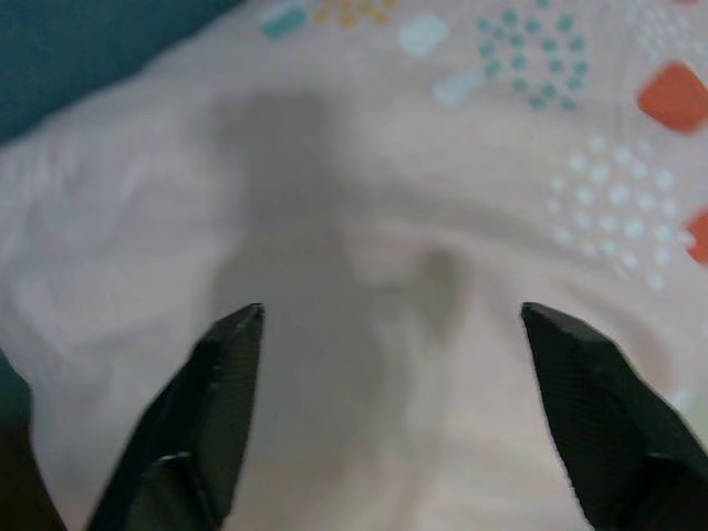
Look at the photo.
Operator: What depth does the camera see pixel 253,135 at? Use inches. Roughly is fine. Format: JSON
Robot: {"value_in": 9}
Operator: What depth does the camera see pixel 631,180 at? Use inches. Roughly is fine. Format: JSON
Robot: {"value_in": 8}
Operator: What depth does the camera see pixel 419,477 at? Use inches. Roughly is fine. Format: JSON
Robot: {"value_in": 8}
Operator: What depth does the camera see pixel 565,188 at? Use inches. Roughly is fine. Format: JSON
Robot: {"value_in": 8}
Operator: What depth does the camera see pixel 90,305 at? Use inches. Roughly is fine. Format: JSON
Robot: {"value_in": 9}
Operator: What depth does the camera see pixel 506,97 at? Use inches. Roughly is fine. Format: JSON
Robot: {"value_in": 8}
